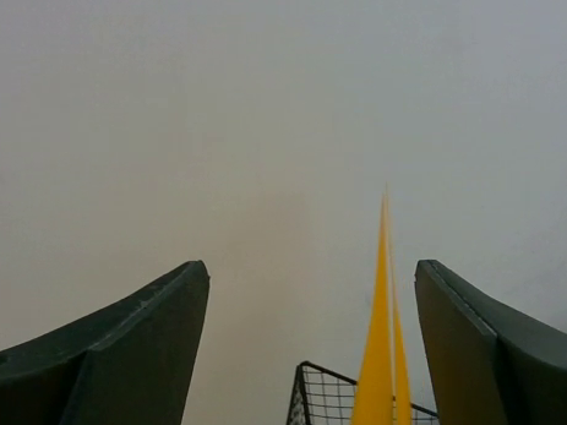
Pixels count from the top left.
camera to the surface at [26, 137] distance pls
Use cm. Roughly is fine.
33 centimetres.

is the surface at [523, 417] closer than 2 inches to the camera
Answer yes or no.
No.

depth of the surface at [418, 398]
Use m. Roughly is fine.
0.59 metres.

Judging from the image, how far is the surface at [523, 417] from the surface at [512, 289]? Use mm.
606 millimetres.

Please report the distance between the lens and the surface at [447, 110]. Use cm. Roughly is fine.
46 centimetres.

